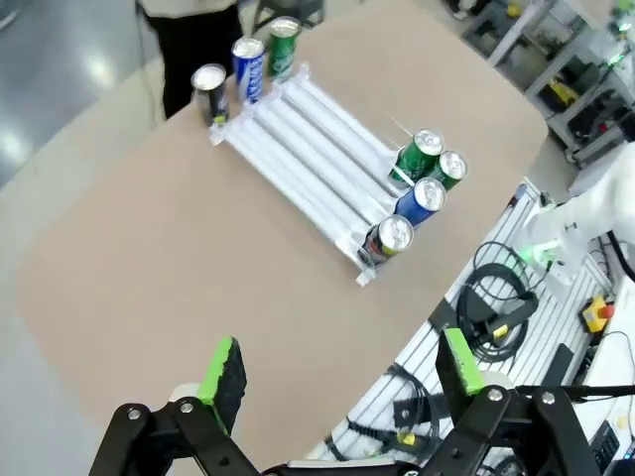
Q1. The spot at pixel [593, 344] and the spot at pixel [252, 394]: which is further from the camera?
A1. spot at pixel [593, 344]

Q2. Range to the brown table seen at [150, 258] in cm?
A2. 55

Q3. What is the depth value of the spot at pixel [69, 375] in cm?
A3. 47

